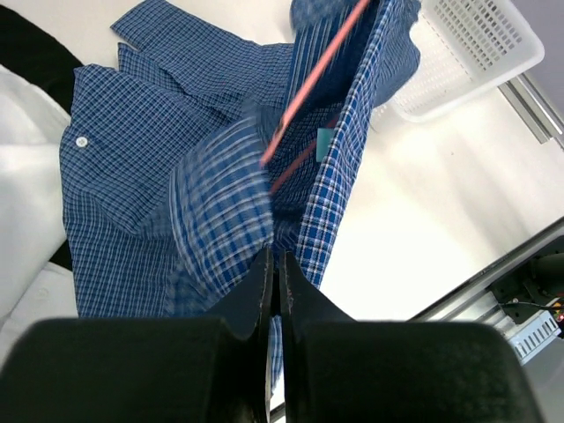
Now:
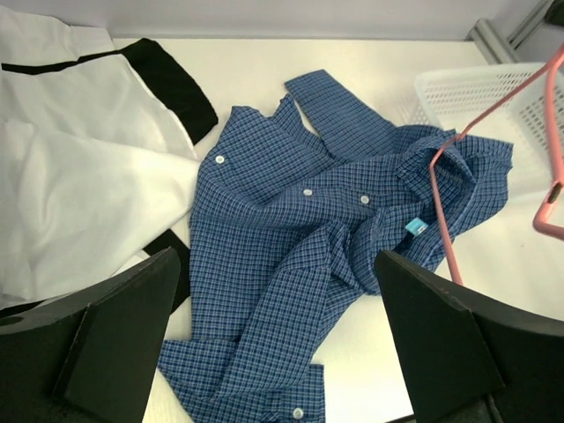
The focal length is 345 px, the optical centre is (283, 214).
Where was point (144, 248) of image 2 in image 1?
[50, 260]
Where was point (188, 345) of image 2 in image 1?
hidden
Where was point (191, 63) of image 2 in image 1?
[44, 15]
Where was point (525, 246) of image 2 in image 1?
[455, 153]
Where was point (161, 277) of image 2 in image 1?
on the gripper
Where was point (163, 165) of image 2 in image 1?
[41, 159]
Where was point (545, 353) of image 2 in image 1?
on the gripper
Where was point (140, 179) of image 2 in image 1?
[17, 183]
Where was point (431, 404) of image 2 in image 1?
on the gripper
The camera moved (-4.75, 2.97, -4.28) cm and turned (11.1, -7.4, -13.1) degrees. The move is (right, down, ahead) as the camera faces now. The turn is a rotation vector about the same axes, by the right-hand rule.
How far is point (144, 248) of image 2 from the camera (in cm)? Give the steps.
Match in image 1: (50, 260)
Lens distortion: small
Corrected for the turn = (50, 260) rotated by (-11.1, 7.4, 13.1) degrees = (93, 276)
Shift in x = 93 − 144 = -51 px
Pixels from centre = 93 − 283 = -190 px
Depth = (focal length × move right − pixels from centre × move ahead) / shift = (345 × (-4.75) − (-190) × (-4.28)) / (-51) = (-1638.75 − 813.2) / (-51) = -2451.95 / (-51) = 48.1 cm
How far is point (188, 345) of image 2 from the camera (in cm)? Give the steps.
Match in image 1: hidden, so can't triangulate
Depth by eye ≈ 41.1 cm
